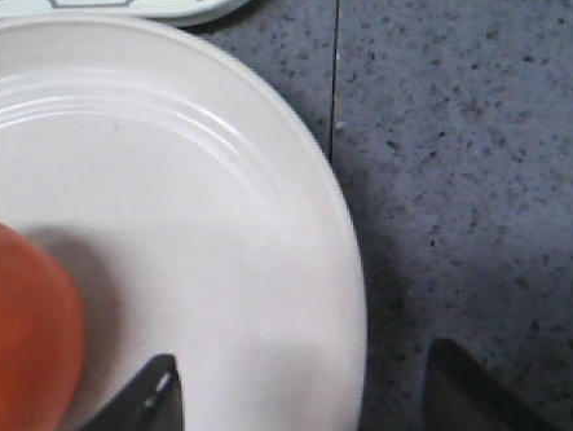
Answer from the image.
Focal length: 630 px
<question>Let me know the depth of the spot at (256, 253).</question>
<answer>The spot at (256, 253) sits about 16.7 cm away.</answer>
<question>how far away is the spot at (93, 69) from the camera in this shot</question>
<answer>About 20.6 cm from the camera.</answer>
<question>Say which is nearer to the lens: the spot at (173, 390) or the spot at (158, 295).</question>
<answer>The spot at (173, 390), by the look of it.</answer>
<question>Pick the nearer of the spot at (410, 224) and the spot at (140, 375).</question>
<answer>The spot at (140, 375) is closer to the camera.</answer>
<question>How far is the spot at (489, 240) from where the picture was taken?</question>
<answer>16.3 cm or so.</answer>
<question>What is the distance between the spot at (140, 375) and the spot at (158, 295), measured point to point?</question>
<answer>It's about 7.0 cm.</answer>
